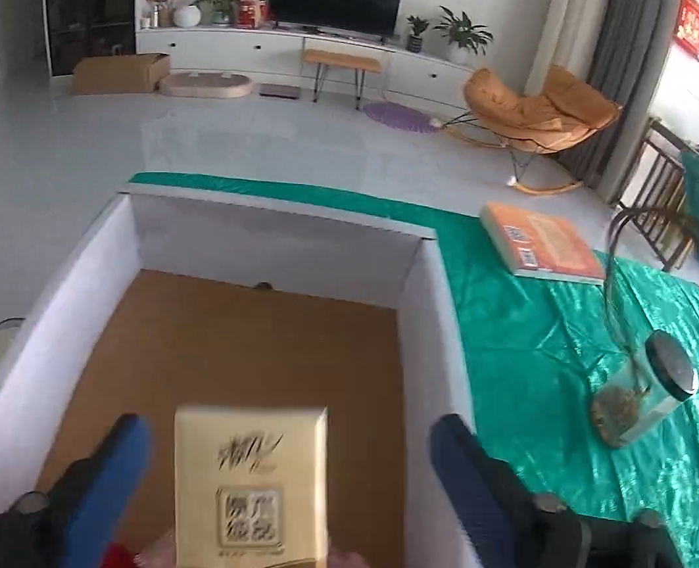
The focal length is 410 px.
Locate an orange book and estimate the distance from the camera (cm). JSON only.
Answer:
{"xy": [542, 240], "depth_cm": 58.4}

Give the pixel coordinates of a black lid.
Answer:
[673,363]

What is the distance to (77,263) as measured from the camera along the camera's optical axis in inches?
10.93

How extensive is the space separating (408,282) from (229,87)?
234.9 cm

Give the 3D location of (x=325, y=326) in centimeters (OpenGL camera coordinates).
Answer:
(-2.3, -4.1, -39.5)

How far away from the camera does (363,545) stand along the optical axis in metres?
0.251

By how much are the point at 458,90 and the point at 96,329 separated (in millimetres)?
2826

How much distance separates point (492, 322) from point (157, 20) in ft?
9.735

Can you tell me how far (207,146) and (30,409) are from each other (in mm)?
1814

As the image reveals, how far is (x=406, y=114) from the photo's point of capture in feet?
8.041

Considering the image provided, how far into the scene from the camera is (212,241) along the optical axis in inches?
15.01

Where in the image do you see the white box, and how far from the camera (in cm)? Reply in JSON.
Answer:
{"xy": [276, 207], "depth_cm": 36.2}

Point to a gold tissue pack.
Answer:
(251, 506)

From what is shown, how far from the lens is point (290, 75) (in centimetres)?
245.9

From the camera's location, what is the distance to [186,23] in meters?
2.199

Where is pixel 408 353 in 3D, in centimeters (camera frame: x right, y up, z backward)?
(5.5, -6.2, -36.3)

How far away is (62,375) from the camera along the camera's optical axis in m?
0.264

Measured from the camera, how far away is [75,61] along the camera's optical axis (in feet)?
7.286

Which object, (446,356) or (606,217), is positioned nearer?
(446,356)

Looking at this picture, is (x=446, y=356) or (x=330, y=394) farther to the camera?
(x=330, y=394)

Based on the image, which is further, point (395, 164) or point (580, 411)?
point (395, 164)
